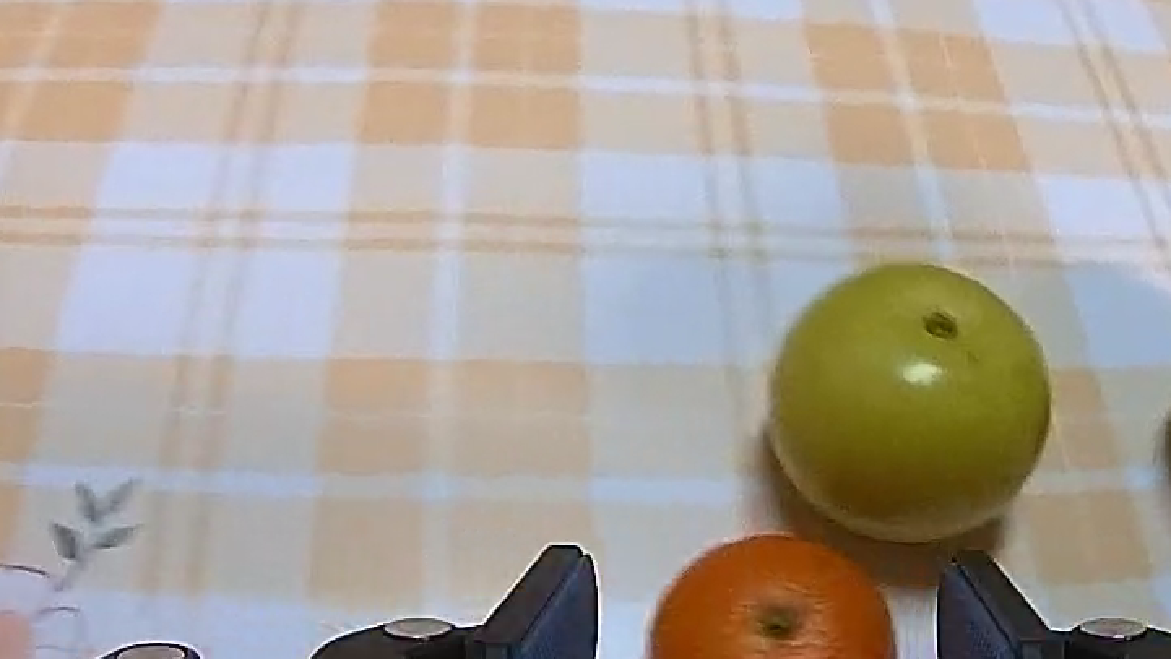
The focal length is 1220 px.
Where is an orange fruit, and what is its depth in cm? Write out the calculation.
Location: (772, 645)
Opposite edges: (650, 657), (894, 657)
Span in the image = 894 - 650 = 244 px
Actual span ≈ 3.6 cm
Distance = focal length × actual span / span in the image = 1220 × 3.6 / 244 = 18.0 cm
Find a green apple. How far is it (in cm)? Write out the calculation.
Location: (908, 388)
Opposite edges: (772, 402), (1050, 402)
Span in the image = 1050 - 772 = 278 px
Actual span ≈ 4.6 cm
Distance = focal length × actual span / span in the image = 1220 × 4.6 / 278 = 20.2 cm
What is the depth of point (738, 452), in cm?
22.1
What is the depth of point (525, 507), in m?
0.206
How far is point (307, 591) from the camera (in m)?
0.189
